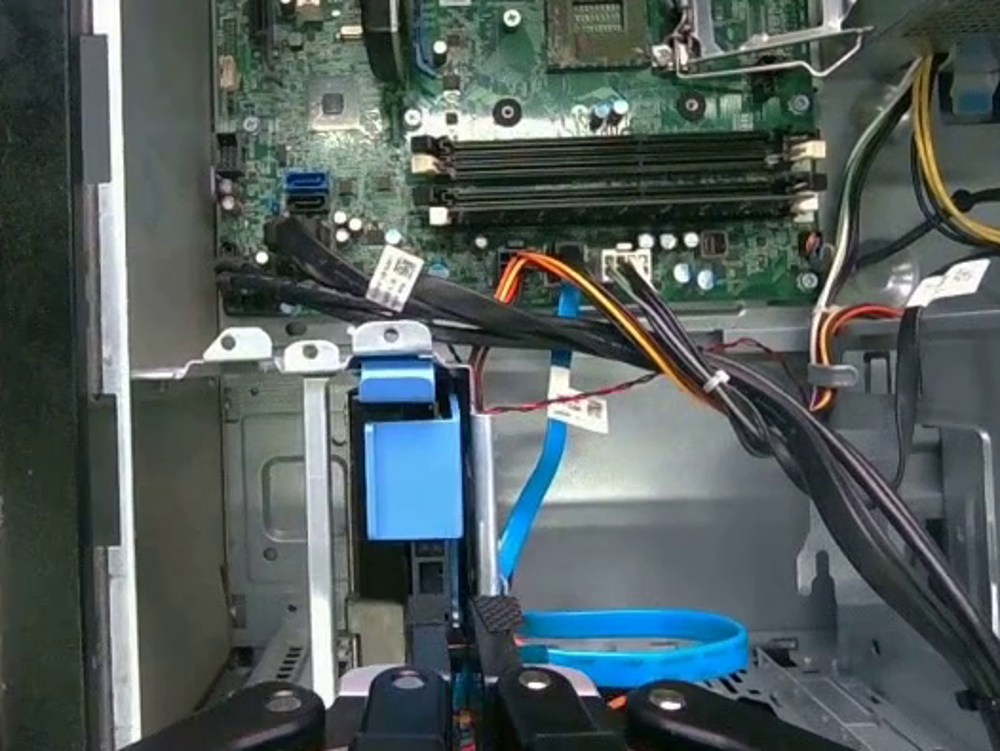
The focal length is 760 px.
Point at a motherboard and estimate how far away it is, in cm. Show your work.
Location: (459, 80)
Edge pixels: (215, 91), (812, 91)
Span in the image = 812 - 215 = 597 px
Physical span ≈ 24.2 cm
Depth = focal length × physical span / span in the image = 760 × 24.2 / 597 = 30.8 cm
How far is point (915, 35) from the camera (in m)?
0.274
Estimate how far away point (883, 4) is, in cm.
26.8
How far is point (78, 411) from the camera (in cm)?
15.2
